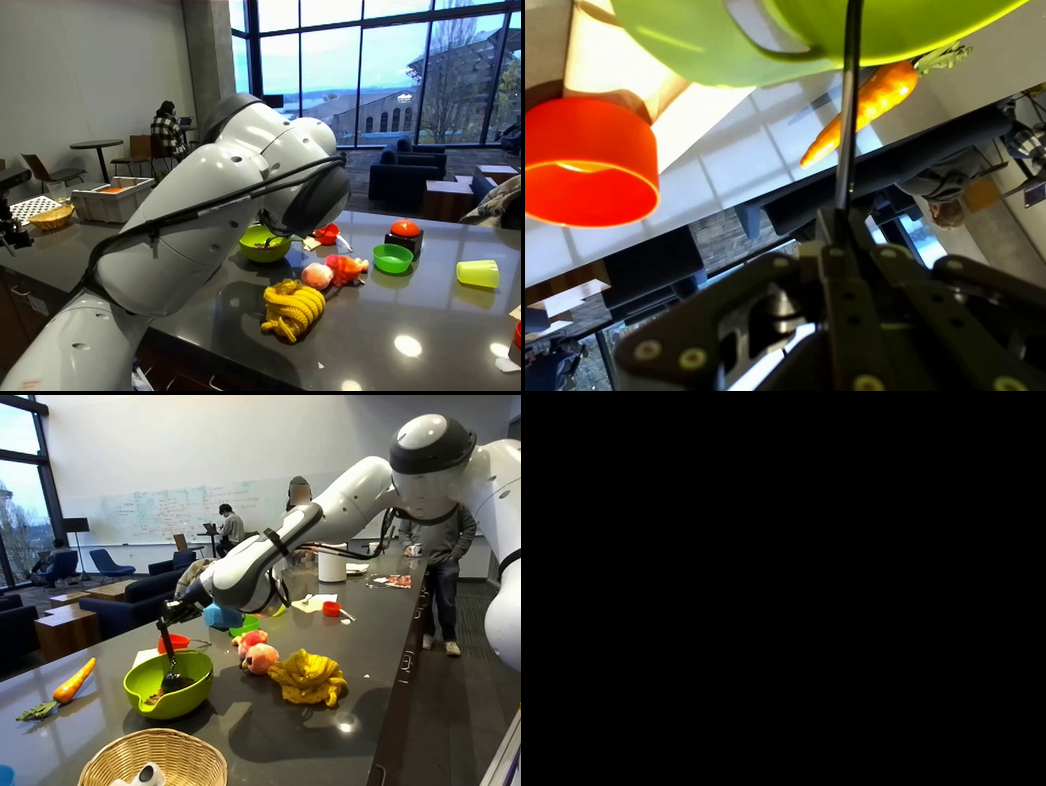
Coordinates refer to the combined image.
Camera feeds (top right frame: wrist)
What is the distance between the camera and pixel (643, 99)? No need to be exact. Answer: Roughly 26cm.
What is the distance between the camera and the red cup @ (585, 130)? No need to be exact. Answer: Roughly 22cm.
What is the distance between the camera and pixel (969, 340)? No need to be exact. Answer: Roughly 8cm.
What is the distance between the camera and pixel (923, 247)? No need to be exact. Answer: Roughly 556cm.
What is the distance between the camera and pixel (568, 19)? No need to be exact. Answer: Roughly 19cm.
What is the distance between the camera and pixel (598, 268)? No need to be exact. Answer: Roughly 233cm.
